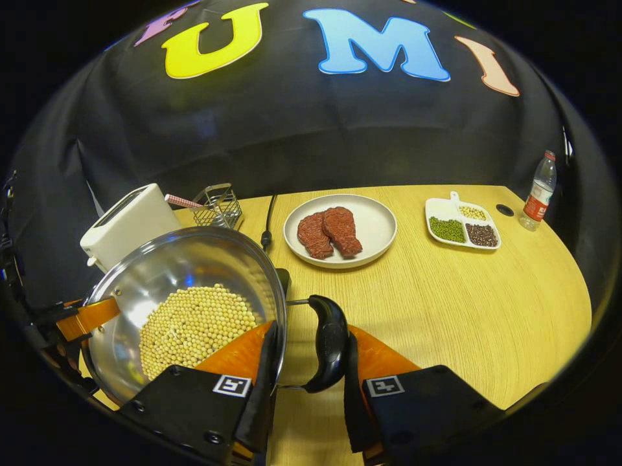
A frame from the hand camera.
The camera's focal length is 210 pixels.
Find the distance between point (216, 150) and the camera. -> Close to 20.0 inches.
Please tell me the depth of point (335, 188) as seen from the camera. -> 22.6 inches, roughly.
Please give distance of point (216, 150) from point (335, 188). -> My estimate is 14.4 inches.
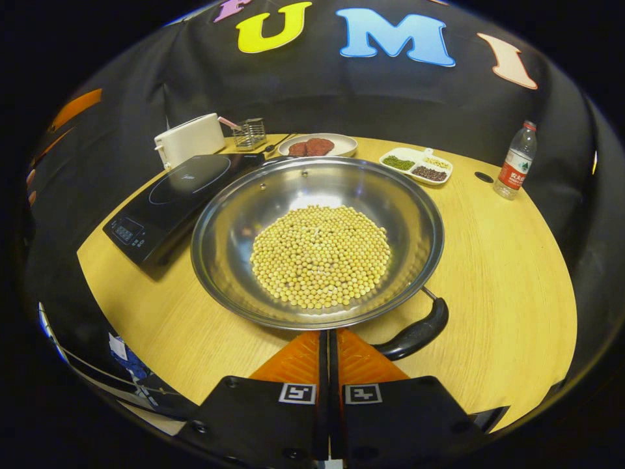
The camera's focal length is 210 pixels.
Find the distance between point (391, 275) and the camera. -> Close to 8.1 inches.
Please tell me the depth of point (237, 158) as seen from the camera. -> 16.8 inches, roughly.
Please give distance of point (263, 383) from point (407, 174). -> My estimate is 17.5 inches.
